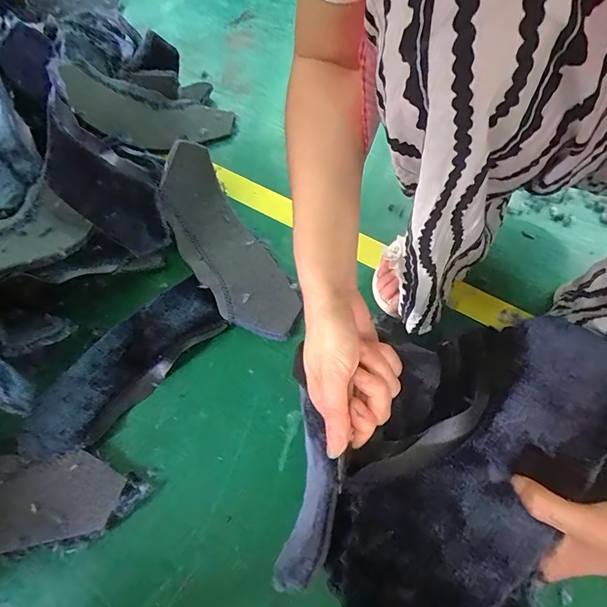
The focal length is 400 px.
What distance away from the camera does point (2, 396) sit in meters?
0.388

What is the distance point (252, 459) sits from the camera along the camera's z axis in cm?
45.1

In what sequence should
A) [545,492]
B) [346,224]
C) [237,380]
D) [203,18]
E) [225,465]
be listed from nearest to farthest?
[545,492] → [346,224] → [225,465] → [237,380] → [203,18]

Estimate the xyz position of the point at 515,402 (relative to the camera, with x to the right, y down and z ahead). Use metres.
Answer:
(0.160, 0.075, 0.299)

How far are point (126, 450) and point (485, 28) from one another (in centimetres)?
48.9

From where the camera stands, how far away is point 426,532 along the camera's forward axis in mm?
257

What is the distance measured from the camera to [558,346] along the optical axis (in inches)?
12.99

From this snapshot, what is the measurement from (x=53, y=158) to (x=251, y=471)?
0.477 metres

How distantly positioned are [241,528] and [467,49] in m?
0.447

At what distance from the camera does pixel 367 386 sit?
0.967 feet

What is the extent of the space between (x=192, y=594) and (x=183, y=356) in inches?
9.80

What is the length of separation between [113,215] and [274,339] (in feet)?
0.889

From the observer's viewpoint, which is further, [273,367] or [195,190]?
[195,190]

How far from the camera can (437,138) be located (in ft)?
0.728

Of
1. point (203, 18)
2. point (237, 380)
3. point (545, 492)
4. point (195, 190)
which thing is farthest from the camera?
point (203, 18)

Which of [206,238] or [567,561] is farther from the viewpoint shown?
[206,238]

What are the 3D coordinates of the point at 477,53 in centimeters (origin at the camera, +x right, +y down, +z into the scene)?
(8.0, -11.5, 18.3)

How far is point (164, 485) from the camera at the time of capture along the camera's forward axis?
43.9 cm

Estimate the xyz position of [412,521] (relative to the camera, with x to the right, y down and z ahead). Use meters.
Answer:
(0.072, 0.144, 0.261)

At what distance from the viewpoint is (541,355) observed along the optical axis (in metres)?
0.323

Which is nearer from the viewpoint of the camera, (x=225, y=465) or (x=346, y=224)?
(x=346, y=224)

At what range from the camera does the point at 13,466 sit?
0.440 meters

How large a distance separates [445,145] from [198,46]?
2.633 ft
